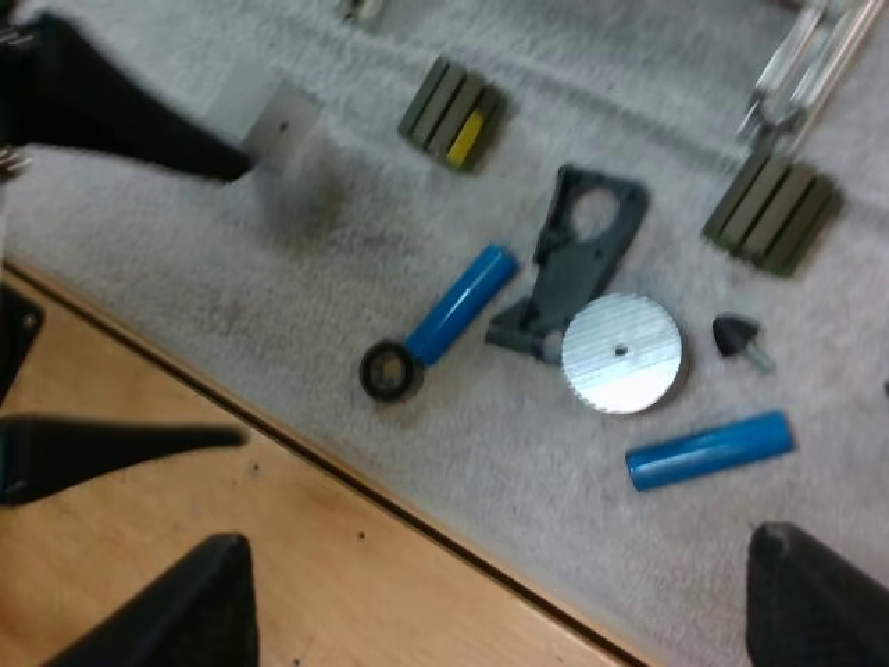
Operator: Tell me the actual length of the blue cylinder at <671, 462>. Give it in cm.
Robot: That's around 6.5 cm.
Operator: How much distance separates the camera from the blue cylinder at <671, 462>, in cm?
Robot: Its depth is about 35.2 cm.
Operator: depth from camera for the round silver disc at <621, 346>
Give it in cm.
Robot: It's 35.2 cm away.
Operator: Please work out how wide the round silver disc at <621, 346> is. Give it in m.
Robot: Best guess: 0.049 m.
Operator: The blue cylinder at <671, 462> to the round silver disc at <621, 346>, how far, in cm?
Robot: About 5.2 cm apart.
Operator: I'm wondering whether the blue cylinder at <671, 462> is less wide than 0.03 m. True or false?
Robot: true
